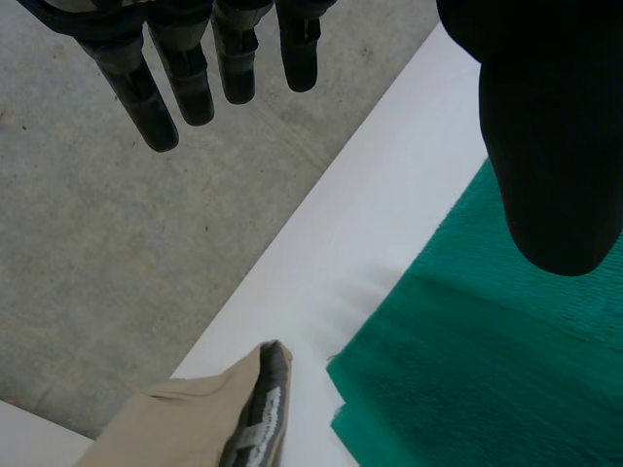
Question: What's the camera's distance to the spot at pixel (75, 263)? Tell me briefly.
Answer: About 0.552 m from the camera.

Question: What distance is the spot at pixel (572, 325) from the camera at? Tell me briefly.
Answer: Maybe 0.187 m.

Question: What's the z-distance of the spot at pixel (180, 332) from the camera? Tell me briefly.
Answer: Looks like 0.618 m.

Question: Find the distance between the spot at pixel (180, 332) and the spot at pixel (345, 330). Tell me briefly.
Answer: About 0.390 m.

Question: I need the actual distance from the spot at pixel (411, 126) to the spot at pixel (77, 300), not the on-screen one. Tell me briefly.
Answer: Somewhere around 0.533 m.

